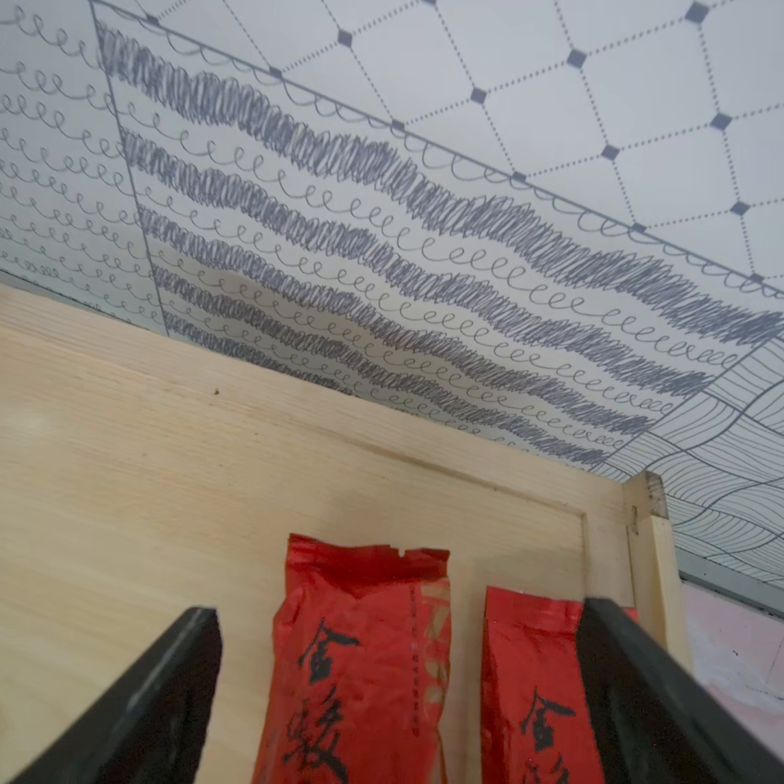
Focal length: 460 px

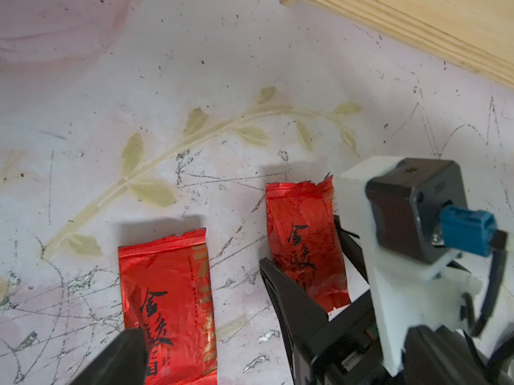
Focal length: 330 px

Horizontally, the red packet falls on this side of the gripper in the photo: left
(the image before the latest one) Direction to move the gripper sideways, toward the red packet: right.
